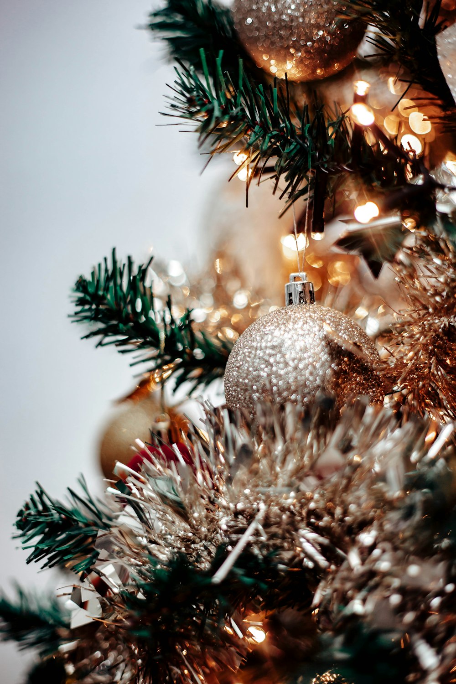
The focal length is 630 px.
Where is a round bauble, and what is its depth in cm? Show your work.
Pixel: (302, 360)
Opposite edges: (227, 365), (377, 354)
Size in the image = √((377 − 227)² + (365 − 354)²) = 150 px
Physical size ≈ 5.9 cm
Distance from the camera = focal length × physical size / size in the image = 630 × 5.9 / 150 = 24.8 cm
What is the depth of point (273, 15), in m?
0.289
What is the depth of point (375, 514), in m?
0.191
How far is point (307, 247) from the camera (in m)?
0.364
